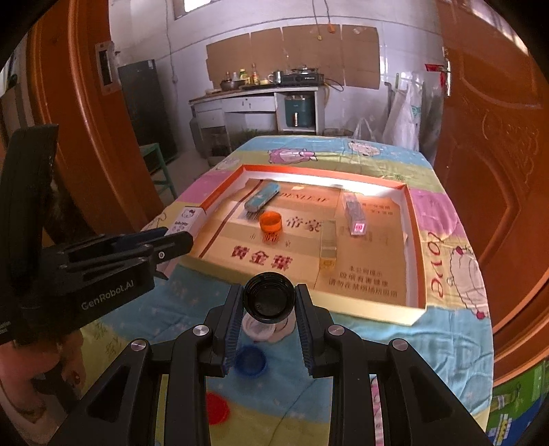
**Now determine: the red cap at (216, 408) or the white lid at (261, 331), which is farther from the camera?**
white lid

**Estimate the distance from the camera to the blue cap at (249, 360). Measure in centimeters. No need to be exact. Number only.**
16

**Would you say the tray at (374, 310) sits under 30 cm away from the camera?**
yes

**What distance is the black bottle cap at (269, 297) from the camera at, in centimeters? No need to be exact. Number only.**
12

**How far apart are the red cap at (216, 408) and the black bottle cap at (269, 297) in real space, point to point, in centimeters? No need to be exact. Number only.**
12

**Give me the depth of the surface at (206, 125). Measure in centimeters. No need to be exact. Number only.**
180

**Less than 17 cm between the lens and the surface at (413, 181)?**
no

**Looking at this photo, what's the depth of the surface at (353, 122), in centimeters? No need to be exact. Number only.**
169

